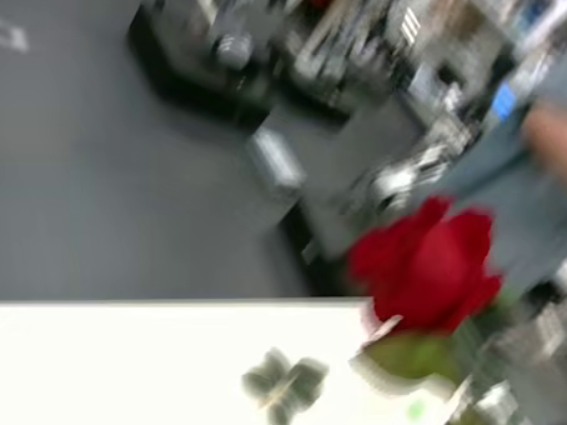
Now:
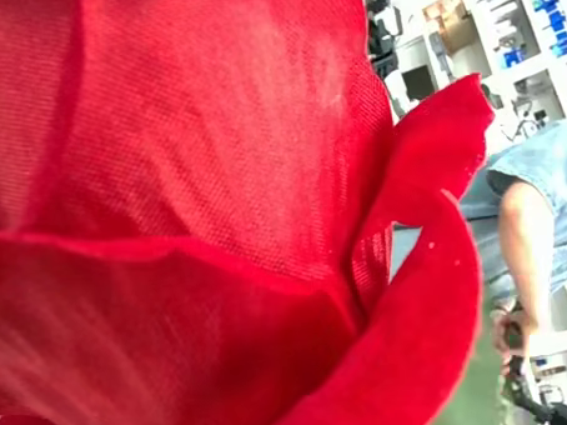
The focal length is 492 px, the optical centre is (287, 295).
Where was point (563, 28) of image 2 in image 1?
out of view
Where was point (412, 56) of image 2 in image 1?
[429, 63]
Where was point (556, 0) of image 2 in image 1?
out of view
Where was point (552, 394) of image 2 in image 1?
out of view
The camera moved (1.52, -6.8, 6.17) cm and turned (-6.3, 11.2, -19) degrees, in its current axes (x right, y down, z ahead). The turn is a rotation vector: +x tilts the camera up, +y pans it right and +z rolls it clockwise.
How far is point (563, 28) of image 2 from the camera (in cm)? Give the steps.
Match in image 1: out of view, so can't triangulate
Depth ≈ 513.7 cm
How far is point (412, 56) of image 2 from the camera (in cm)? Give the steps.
Match in image 1: (429, 63)
Lens distortion: small
Corrected for the turn = (429, 63) rotated by (6.3, -11.2, 19) degrees = (411, 53)
Disparity in y = 53 - 56 = -3 px, too small to triangulate
Depth ≈ 606.5 cm
